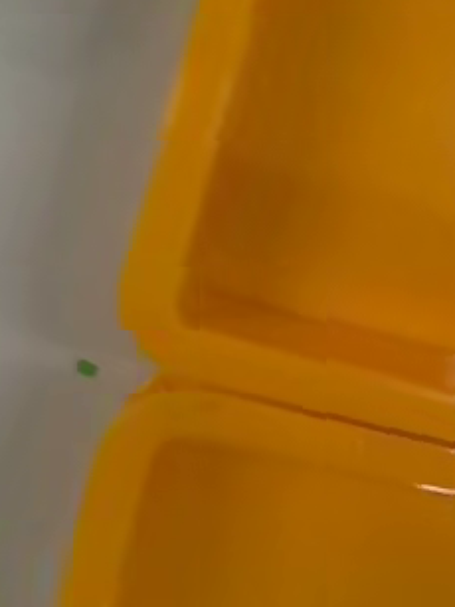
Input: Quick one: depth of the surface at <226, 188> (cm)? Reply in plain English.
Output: The estimated depth of the surface at <226, 188> from the camera is 28.5 centimeters.
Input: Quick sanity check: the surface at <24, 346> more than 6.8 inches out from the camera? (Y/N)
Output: Y
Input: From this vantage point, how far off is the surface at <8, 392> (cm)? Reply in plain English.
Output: The distance between the lens and the surface at <8, 392> is 28.9 centimeters.
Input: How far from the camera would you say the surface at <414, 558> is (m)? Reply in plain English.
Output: The surface at <414, 558> is at a depth of 0.305 meters.
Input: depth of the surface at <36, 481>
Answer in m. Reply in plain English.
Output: From where the picture was taken, the surface at <36, 481> is about 0.295 meters away.
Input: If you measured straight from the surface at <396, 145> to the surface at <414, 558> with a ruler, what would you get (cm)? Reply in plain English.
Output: The real-world distance between the surface at <396, 145> and the surface at <414, 558> is approximately 16.0 centimeters.
